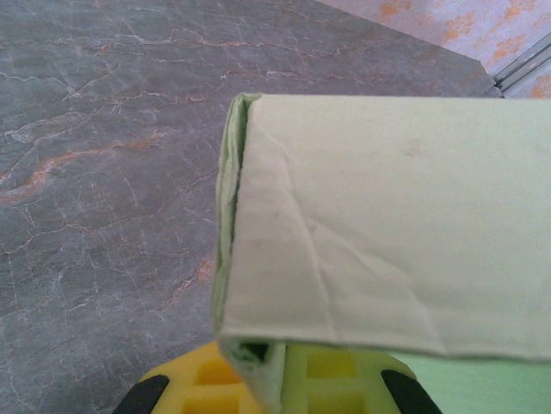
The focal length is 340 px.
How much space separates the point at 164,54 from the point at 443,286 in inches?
11.50

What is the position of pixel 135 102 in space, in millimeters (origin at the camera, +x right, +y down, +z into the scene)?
(-100, -78, 249)

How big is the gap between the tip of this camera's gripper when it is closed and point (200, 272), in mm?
130

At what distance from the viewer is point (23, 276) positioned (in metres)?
0.17

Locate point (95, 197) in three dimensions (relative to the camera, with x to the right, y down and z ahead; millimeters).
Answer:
(-108, -7, 207)

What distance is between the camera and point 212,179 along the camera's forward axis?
0.25m

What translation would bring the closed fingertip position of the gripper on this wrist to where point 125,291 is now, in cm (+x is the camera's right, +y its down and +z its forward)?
(-8.4, 1.3, 9.8)

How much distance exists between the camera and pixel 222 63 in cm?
30.8

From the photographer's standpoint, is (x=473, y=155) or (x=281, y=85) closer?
(x=473, y=155)

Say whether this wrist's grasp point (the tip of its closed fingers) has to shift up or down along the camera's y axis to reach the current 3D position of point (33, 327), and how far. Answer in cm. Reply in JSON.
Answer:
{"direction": "down", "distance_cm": 2.4}

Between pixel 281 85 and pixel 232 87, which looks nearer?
pixel 232 87

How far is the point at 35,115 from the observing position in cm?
21.2

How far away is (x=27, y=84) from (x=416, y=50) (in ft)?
1.65

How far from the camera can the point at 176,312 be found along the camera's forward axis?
0.20 metres

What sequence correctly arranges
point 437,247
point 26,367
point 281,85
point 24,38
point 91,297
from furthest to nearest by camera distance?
1. point 281,85
2. point 24,38
3. point 91,297
4. point 26,367
5. point 437,247

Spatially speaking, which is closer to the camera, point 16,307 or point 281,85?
point 16,307

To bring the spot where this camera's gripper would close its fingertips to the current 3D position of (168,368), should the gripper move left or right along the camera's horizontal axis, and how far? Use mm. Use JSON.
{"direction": "left", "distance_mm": 22}

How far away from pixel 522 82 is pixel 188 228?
724 millimetres

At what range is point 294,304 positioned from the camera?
5.2 cm

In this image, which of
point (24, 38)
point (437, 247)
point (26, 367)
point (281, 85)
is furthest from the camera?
point (281, 85)

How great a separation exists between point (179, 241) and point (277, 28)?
0.28m

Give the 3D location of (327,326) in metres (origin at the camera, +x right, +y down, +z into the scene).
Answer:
(0.008, 0.017, 0.050)

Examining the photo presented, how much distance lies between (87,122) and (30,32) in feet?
0.27

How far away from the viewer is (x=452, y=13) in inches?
19.89

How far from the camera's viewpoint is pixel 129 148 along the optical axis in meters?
0.23

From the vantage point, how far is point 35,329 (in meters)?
0.17

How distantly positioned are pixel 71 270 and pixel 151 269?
4.2 centimetres
